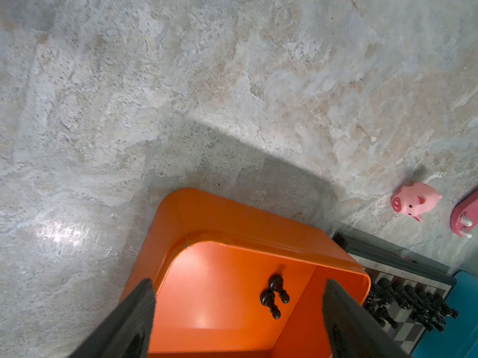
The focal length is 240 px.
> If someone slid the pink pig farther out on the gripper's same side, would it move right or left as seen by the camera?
right
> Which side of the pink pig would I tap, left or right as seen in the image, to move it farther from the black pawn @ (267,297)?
left
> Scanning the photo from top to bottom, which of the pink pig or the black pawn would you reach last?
the black pawn
